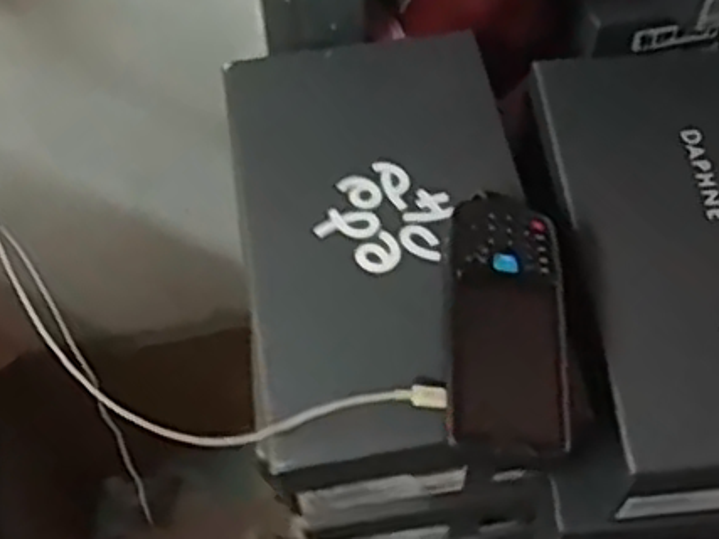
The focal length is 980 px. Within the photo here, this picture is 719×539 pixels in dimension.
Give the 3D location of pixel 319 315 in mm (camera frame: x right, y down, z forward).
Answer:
(-25, 29, 611)

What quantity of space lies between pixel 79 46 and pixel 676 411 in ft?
1.677

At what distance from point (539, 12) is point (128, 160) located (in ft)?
1.309

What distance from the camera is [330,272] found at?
0.603 metres

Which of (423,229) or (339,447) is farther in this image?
(423,229)

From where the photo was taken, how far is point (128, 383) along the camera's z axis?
110.1 centimetres

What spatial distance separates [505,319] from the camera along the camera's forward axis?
0.547 m

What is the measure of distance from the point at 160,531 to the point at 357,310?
0.764m

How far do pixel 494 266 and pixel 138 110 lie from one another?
0.409m

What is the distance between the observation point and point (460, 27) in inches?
28.33

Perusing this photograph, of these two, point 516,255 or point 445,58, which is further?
point 445,58

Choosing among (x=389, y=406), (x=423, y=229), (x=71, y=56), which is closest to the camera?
(x=389, y=406)

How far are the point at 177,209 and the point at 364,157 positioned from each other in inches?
14.11

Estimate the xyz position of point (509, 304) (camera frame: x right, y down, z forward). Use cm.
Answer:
(8.4, 1.9, 55.1)

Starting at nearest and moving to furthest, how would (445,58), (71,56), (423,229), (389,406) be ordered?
(389,406) → (423,229) → (445,58) → (71,56)

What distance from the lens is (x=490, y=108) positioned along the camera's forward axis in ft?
2.128

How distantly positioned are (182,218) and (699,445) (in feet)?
1.842

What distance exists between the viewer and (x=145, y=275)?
1052 millimetres

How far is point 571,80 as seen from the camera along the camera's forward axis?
2.163ft

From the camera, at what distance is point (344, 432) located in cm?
52.8

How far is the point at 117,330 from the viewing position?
3.552 feet

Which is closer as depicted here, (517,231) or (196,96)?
(517,231)

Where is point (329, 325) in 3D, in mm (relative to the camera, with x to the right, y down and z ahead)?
(-19, 35, 611)
